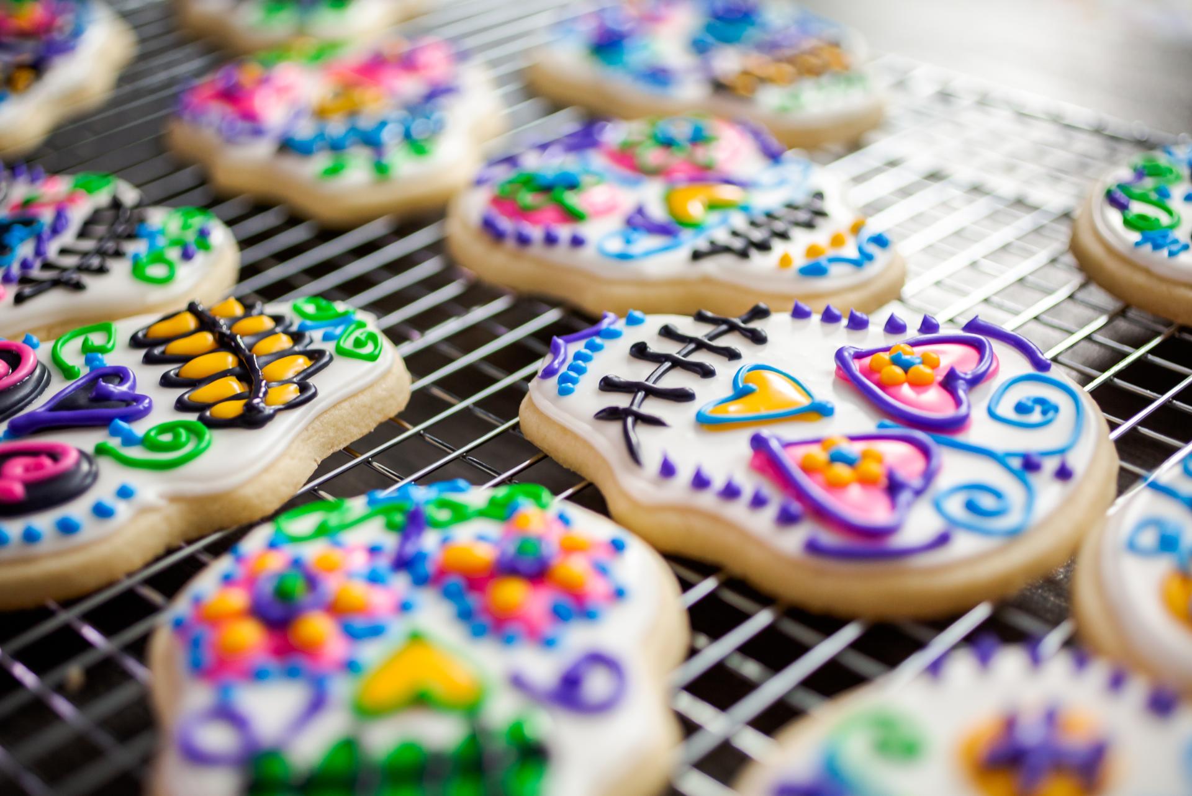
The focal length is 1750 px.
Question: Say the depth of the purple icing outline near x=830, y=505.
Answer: 10.9 in

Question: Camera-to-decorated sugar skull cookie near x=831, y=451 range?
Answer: 11.3 in

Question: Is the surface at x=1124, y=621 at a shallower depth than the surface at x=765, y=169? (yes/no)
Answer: Yes

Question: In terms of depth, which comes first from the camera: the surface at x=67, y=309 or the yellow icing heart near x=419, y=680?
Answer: The yellow icing heart near x=419, y=680

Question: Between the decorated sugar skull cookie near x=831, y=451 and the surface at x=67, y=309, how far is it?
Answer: 6.1 in

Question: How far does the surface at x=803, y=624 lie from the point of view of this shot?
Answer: 11.0 in

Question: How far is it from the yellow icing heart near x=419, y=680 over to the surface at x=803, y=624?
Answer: 2.6 in

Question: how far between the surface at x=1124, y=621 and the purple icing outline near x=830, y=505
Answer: 1.9 in

